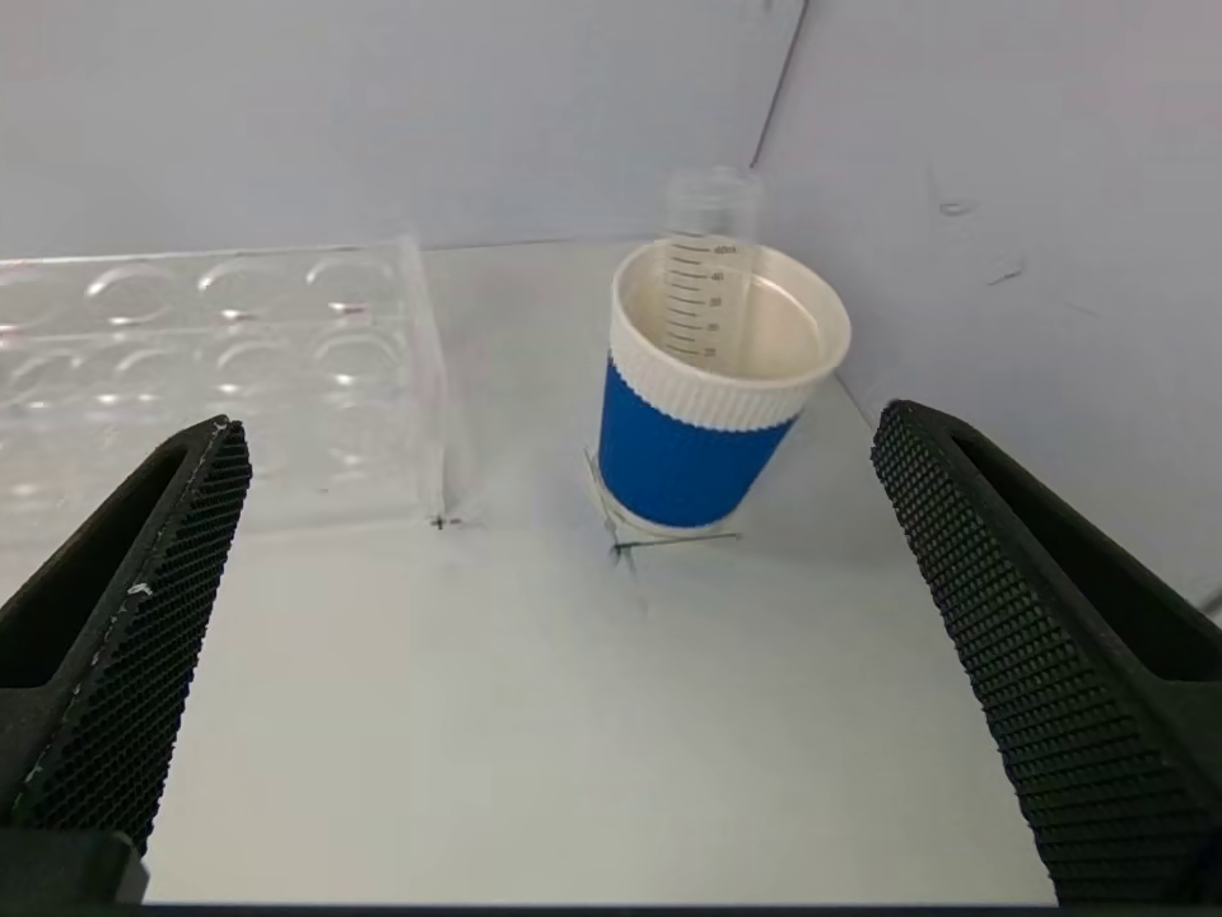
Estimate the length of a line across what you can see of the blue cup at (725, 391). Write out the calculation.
Real size ≈ 6.6 cm
Edge pixels: (605, 381), (808, 399)
Apparent size = sqrt((808 - 605)^2 + (399 - 381)^2) = 204 px
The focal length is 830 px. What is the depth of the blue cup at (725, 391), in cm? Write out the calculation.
Depth = focal length * real size / apparent size = 830 * 6.6 / 204 = 26.9 cm
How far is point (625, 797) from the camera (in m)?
0.250
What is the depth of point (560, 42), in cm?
36.8
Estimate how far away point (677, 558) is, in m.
0.312
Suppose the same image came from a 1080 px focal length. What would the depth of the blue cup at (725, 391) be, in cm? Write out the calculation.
Depth = focal length * real size / apparent size = 1080 * 6.6 / 204 = 34.9 cm
